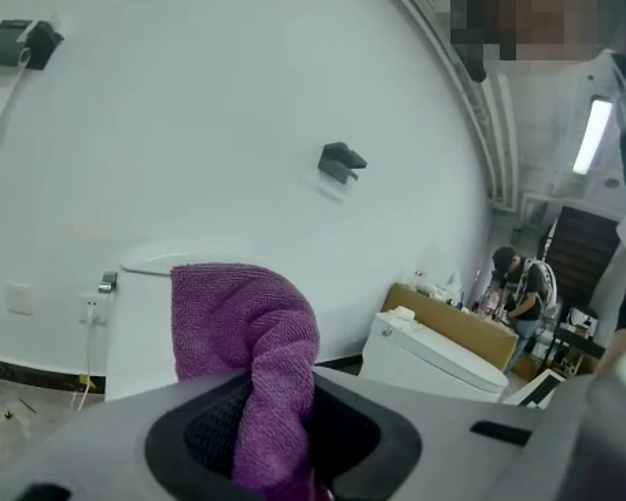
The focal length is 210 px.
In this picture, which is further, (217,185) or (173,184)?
(217,185)

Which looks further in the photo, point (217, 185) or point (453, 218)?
point (453, 218)

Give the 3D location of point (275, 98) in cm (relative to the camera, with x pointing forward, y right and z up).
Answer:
(62.4, -11.0, 52.5)

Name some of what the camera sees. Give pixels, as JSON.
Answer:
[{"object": "cloth", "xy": [256, 357]}]

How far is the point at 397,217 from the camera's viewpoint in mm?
1242

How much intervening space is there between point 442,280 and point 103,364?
274.4cm

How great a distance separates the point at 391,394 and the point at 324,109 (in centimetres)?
92.4

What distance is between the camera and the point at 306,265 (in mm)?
872

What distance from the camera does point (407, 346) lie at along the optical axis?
0.839 meters

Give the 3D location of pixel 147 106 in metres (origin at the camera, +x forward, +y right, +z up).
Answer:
(0.395, -0.425, 0.409)

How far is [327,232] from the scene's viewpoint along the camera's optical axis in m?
0.903

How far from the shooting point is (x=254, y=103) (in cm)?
58.6

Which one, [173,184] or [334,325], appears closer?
[173,184]

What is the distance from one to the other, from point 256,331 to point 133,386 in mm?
353

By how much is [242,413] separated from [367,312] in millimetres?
1304

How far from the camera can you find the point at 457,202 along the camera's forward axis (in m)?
1.970

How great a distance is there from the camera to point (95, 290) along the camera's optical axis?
1.273ft

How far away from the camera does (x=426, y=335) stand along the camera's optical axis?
0.943 metres
